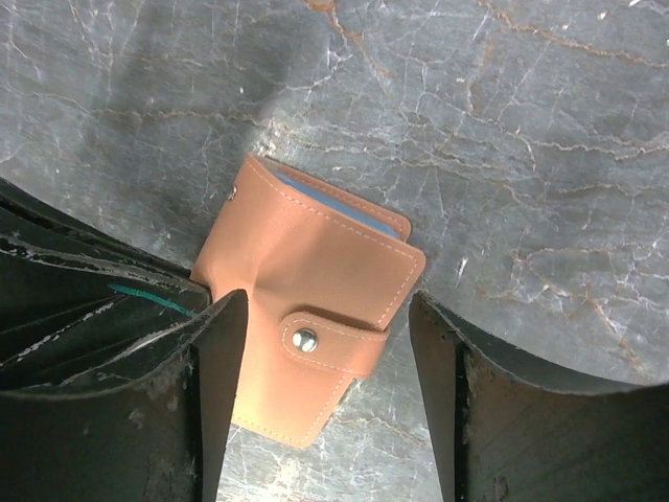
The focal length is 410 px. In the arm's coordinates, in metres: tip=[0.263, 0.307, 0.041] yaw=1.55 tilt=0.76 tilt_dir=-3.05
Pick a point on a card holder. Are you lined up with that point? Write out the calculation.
Card holder: pixel (324, 261)
Going straight down, the gripper lands at: (328, 297)
Error right in the image ≈ -0.001 m
Error up in the image ≈ 0.013 m
Image right, in the arm's axes = (cos(yaw), sin(yaw)) = (cos(1.55), sin(1.55)) = (0.021, 1.000)
Image up, in the arm's axes = (-sin(yaw), cos(yaw)) = (-1.000, 0.021)
Move = error right · image right + error up · image up = -0.001 · (0.021, 1.000) + 0.013 · (-1.000, 0.021) = (-0.013, -0.001) m
Goal = tip + move = (0.263, 0.307) + (-0.013, -0.001) = (0.250, 0.306) m
Length of the move = √((-0.013)² + (-0.001)²) = 0.013 m
Lined up (within 0.02 m)? 0.013 < 0.02, so yes
